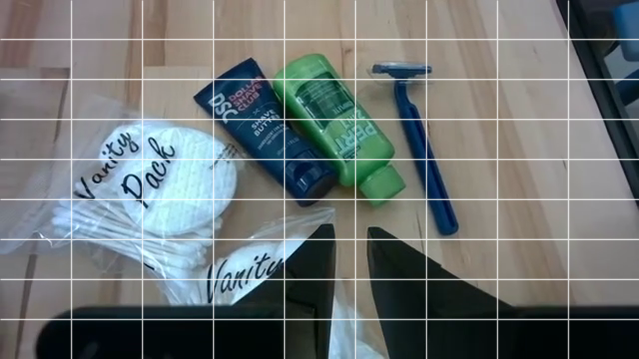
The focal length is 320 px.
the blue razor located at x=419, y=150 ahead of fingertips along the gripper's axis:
10 centimeters
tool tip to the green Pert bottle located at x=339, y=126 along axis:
8 centimeters
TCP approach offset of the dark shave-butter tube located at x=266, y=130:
8 centimeters
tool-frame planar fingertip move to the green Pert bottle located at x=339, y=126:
Left 0 centimeters, then up 2 centimeters
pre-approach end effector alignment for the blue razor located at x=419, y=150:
Right 5 centimeters, then up 1 centimeter
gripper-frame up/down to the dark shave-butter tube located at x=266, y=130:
Up 2 centimeters
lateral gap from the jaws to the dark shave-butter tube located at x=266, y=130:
Left 4 centimeters
